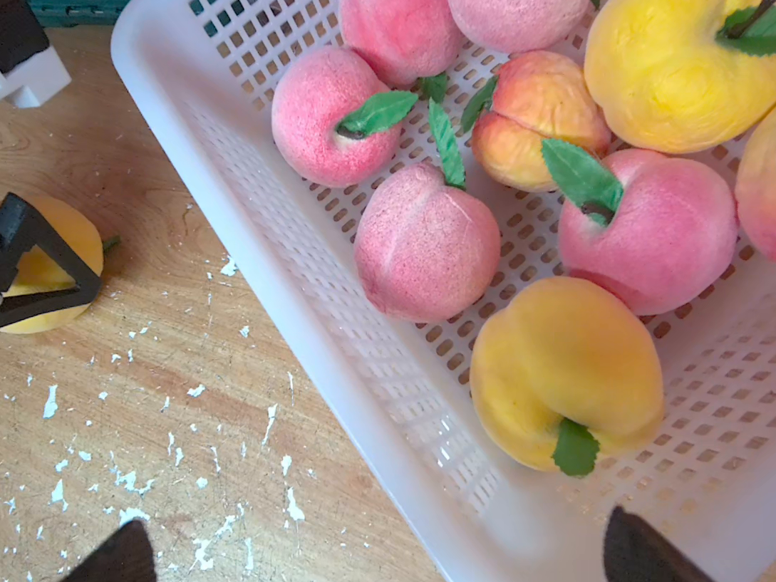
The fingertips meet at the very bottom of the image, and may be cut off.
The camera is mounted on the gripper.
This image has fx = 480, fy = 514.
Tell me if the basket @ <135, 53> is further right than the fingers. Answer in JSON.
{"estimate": false}

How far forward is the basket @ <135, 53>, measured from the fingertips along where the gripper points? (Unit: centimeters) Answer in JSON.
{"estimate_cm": 21.1}

